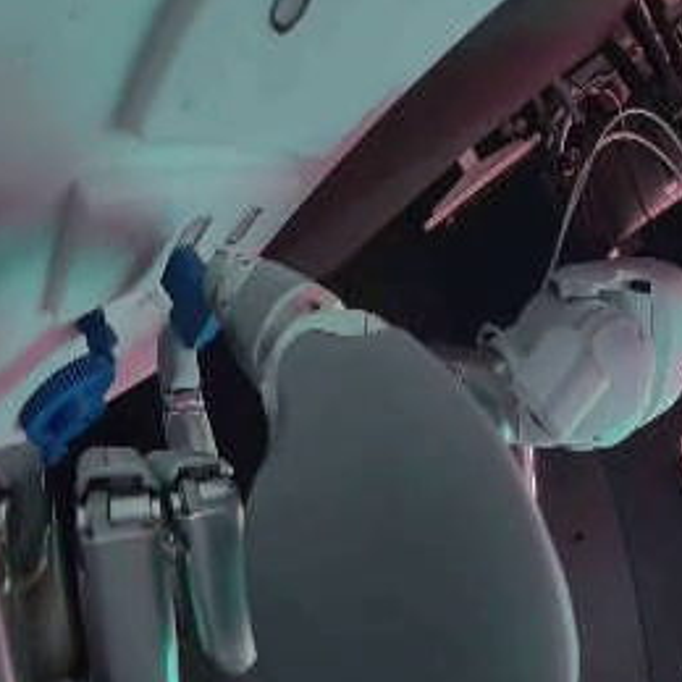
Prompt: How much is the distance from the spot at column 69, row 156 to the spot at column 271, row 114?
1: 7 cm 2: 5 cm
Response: 1

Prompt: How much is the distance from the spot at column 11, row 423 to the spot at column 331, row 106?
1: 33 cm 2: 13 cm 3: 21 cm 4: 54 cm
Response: 3

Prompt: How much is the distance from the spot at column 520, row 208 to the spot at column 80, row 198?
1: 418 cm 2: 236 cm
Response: 2

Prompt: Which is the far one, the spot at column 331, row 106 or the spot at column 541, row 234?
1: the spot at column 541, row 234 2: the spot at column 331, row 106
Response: 1

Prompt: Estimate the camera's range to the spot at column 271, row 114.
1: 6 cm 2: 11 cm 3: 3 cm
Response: 2

